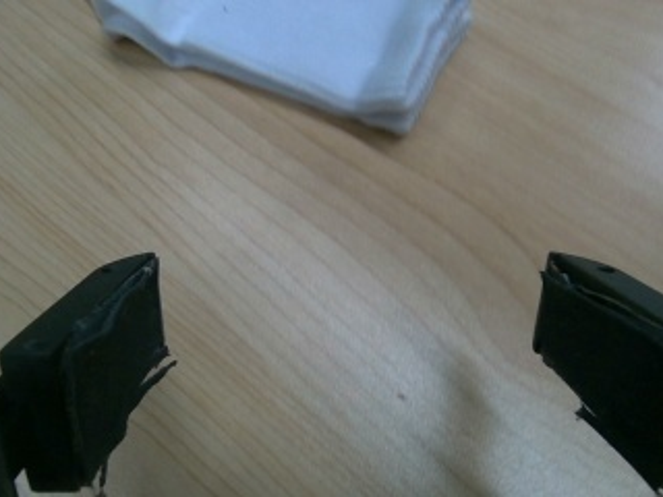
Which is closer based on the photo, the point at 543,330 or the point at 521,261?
the point at 543,330

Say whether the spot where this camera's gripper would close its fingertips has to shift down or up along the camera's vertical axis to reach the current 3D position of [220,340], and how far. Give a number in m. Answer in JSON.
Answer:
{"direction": "down", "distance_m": 0.022}

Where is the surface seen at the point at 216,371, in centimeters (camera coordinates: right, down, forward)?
(-3.4, 3.7, 13.2)

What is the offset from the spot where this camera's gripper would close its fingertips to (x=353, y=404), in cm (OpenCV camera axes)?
(0.3, 3.8, 1.6)

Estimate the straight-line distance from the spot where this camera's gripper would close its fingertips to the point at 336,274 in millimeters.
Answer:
34

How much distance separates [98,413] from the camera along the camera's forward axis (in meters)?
0.067

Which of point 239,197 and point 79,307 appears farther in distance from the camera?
point 239,197

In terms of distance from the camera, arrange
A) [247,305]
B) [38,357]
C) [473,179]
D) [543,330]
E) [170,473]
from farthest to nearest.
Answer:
[473,179], [247,305], [170,473], [543,330], [38,357]

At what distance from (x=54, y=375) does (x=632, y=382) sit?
0.086 metres

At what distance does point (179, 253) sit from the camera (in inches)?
5.91

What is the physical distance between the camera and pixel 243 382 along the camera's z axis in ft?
0.429

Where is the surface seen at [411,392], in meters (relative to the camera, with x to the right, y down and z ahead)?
(0.023, 0.041, 0.130)

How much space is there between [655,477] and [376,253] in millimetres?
93

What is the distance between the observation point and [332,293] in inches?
5.65

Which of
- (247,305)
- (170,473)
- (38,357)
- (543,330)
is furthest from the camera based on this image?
(247,305)

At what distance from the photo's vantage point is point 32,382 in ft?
0.193

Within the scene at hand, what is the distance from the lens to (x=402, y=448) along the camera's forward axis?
12.3cm

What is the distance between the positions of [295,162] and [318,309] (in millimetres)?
58

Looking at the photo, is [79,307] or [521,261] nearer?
[79,307]

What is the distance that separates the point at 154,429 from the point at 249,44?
147 millimetres

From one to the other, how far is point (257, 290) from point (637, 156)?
144mm

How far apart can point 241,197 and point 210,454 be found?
0.275 ft

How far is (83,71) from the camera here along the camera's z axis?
0.190 m

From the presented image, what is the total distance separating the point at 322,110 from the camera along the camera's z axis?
17.8 centimetres

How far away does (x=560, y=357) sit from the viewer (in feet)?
0.293

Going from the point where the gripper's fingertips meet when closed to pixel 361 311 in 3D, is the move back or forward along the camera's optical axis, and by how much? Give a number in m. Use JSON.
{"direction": "forward", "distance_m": 0.028}

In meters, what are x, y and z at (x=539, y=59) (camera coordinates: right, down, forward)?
(0.087, -0.079, 0.191)
